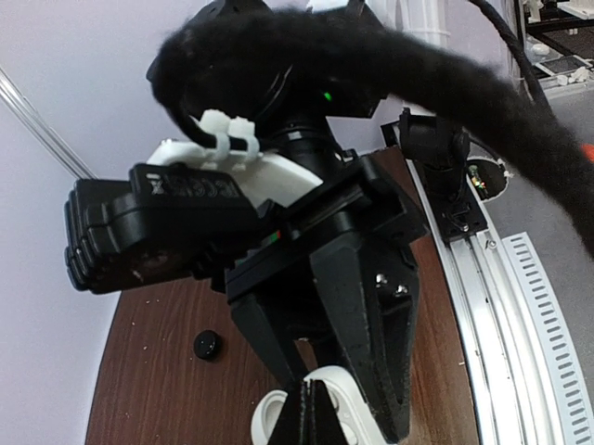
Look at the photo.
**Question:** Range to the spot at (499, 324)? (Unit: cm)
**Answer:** It's roughly 30.4 centimeters from the lens.

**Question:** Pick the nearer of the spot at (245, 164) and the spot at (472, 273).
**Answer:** The spot at (245, 164), by the look of it.

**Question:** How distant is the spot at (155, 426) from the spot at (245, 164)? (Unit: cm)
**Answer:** Straight line: 51.3 centimeters.

